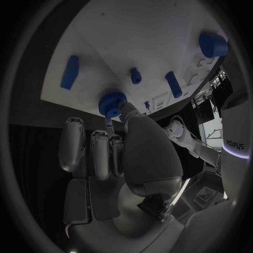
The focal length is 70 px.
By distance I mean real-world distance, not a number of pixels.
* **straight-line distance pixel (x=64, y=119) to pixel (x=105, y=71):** 16.8 cm
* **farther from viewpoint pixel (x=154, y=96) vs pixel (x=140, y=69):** pixel (x=154, y=96)
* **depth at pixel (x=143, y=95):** 15.0 cm
